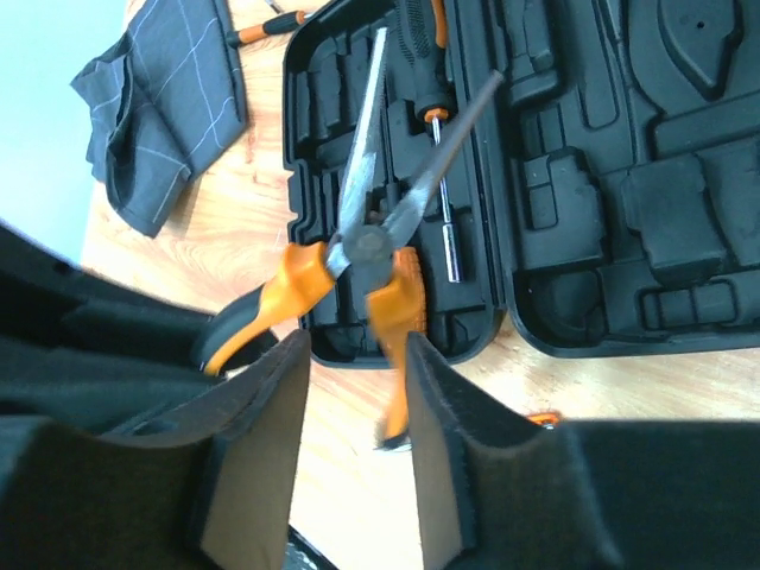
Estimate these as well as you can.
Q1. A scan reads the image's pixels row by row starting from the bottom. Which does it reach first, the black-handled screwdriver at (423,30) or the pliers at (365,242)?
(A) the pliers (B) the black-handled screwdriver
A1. (A) the pliers

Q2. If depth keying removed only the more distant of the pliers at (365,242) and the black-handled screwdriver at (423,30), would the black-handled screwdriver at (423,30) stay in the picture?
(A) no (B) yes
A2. (A) no

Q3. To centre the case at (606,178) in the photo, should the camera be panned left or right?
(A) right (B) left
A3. (A) right

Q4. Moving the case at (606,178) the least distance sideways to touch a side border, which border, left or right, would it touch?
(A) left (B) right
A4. (B) right

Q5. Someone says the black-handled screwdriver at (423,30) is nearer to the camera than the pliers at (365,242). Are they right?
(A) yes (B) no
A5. (B) no

